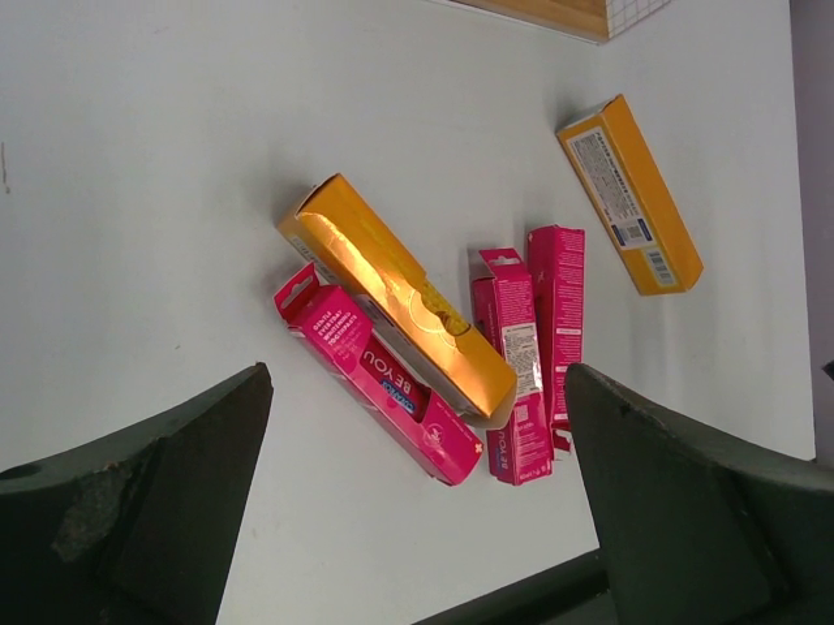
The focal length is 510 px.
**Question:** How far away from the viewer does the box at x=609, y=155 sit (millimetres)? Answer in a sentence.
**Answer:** The z-distance from the camera to the box at x=609, y=155 is 433 millimetres.

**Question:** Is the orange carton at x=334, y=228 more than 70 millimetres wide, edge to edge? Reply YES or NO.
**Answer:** NO

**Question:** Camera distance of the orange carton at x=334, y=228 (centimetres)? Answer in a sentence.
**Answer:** From where the picture was taken, the orange carton at x=334, y=228 is about 29.3 centimetres away.

